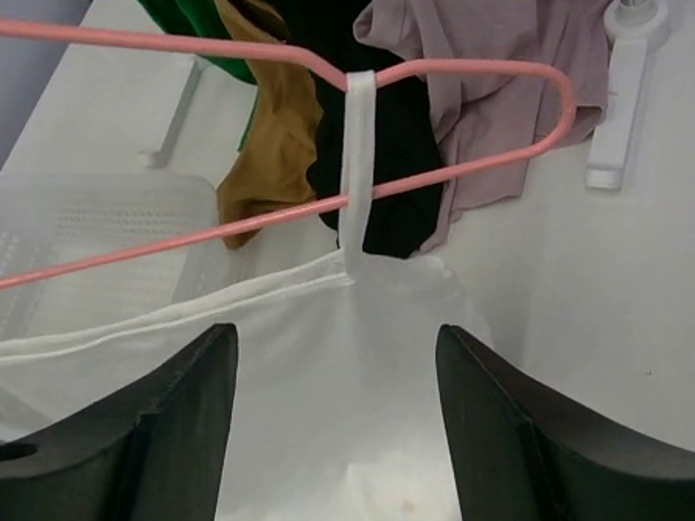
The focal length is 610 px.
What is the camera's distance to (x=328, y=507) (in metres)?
0.500

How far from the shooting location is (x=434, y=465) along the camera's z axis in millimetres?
480

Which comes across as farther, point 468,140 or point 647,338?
point 468,140

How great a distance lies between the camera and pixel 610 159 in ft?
1.693

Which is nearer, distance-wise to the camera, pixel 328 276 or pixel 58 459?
pixel 58 459

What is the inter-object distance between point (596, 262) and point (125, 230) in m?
0.486

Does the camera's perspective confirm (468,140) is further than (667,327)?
Yes

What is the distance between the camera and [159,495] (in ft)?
0.281

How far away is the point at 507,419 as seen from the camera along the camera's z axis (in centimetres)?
8.8

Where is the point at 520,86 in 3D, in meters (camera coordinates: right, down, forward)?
(0.166, -0.168, 0.585)

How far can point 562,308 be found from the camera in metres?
0.499

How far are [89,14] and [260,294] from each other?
0.879 m

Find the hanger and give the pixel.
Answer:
[307,56]

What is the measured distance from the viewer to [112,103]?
84.1 cm

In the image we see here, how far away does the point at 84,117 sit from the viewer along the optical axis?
85.3cm

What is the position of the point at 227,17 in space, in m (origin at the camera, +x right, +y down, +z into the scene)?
(-0.100, -0.202, 0.504)

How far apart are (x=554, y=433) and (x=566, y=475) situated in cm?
1.6

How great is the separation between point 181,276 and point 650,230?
44.6 centimetres
